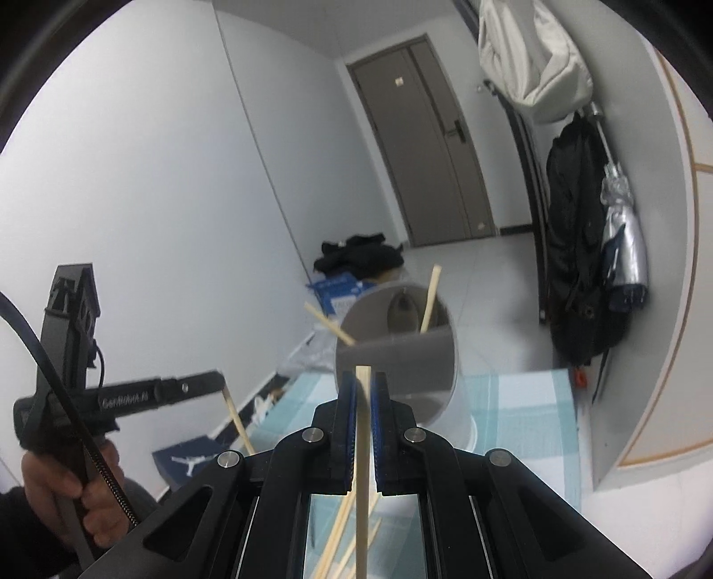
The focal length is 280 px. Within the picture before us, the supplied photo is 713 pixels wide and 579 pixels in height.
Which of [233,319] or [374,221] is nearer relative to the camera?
[233,319]

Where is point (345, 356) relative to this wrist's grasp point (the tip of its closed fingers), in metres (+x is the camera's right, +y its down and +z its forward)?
(-0.018, 0.007, 0.120)

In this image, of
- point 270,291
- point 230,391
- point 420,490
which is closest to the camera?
point 420,490

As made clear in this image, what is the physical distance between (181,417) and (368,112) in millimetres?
2691

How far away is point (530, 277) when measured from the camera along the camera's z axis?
1368 millimetres

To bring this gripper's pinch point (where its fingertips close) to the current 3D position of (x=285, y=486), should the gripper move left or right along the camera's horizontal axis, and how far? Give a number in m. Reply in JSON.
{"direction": "left", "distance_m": 0.021}

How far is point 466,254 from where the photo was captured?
2032 millimetres

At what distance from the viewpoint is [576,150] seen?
0.29m

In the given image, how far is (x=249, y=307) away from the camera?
1.14 m

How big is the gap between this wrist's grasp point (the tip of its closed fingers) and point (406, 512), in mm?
188

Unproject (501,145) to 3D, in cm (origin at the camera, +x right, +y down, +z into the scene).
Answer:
(113.0, -135.3, 177.6)

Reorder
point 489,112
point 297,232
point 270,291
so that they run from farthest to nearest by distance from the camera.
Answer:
point 489,112, point 297,232, point 270,291

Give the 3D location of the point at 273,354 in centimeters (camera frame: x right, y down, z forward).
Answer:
(-42.6, 21.3, 122.8)

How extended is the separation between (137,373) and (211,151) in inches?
38.28

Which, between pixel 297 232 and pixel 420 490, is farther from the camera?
pixel 297 232

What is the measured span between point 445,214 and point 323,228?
1.28 meters

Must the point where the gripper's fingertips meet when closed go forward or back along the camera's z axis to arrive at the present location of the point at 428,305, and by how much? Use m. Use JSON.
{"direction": "forward", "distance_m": 0.102}

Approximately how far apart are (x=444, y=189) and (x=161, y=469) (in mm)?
2682

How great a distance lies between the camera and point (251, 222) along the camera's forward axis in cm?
116.3

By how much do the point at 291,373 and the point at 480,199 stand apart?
2077 millimetres

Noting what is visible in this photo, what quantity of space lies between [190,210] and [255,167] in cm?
45.5

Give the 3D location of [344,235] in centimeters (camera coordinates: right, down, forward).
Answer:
(-13.4, -49.8, 181.9)

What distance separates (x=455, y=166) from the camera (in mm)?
2070

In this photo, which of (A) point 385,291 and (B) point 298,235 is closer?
(A) point 385,291

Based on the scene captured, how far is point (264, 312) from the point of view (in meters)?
1.21

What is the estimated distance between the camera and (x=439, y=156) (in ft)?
6.82

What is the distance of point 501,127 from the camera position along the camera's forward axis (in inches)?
66.21
